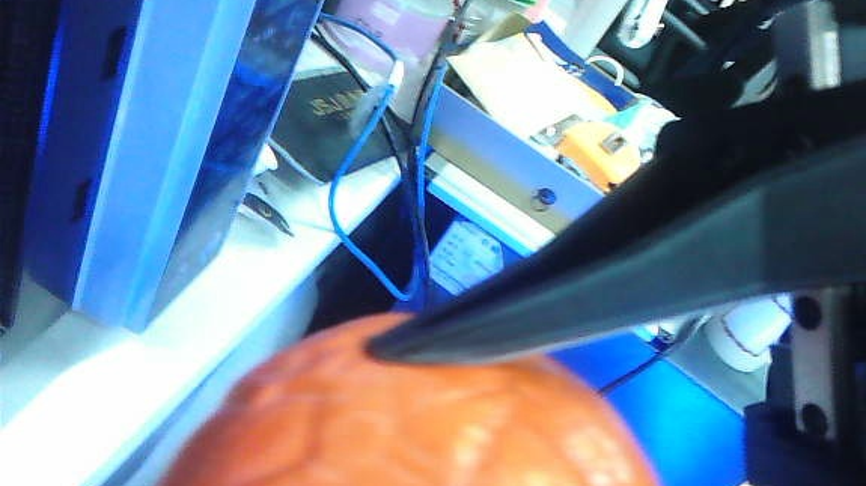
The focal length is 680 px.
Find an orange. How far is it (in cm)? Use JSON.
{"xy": [399, 464], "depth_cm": 7.7}
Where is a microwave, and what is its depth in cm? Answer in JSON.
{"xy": [143, 95], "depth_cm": 27.5}
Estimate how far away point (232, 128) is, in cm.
31.5
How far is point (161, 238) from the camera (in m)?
0.33
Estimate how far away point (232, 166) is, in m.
0.35
